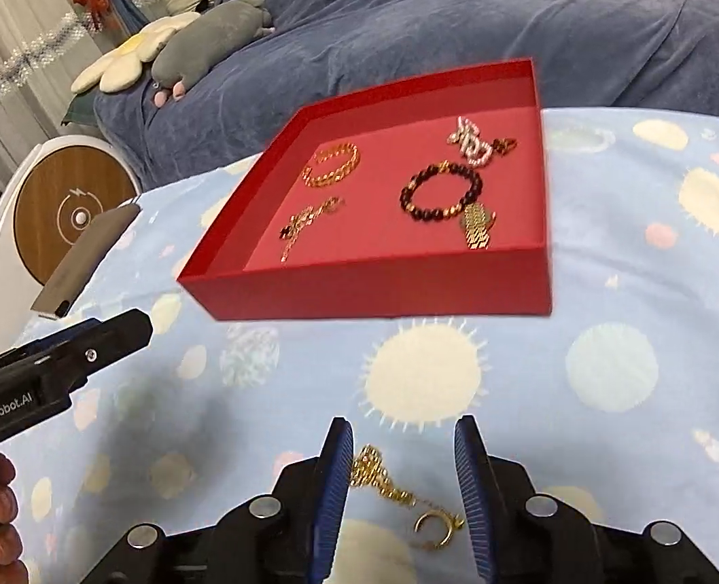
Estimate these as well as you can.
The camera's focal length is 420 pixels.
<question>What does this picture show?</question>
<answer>A pair of gripper jaws reaches toward a piece of gold jewellery on a patterned cloth, with an open red box of jewellery just beyond it.</answer>
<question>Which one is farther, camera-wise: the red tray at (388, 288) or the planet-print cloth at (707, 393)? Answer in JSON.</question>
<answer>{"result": "red tray"}</answer>
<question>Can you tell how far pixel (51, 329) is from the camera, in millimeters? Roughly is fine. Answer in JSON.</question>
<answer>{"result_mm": 455}</answer>
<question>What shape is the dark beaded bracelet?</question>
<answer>It forms a rounded loop.</answer>
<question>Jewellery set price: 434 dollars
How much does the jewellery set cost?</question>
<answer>434 dollars</answer>
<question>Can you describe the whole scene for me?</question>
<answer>A light blue cloth with pale printed shapes is spread out in front of a blue-covered couch with plush toys on it. An open red box on the cloth holds several bracelets and other jewellery, and another gold piece lies outside it between two gripper jaws. Part of a second gripper and some fingertips show at the left edge.</answer>
